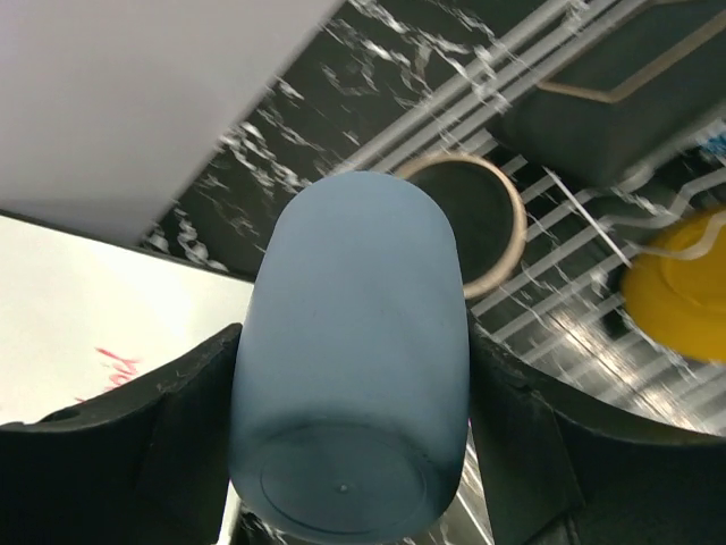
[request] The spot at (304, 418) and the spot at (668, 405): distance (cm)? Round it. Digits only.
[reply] 40
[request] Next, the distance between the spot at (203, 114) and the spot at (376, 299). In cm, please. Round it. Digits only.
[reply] 46
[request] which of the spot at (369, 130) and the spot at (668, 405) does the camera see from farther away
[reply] spot at (369, 130)
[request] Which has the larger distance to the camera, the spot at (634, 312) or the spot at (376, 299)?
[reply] spot at (634, 312)
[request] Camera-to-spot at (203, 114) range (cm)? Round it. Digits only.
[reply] 49
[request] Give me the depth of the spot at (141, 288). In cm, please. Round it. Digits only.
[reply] 41
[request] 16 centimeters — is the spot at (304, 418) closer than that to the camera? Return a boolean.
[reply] True
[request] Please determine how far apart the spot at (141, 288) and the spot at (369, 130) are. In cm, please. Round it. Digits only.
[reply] 28
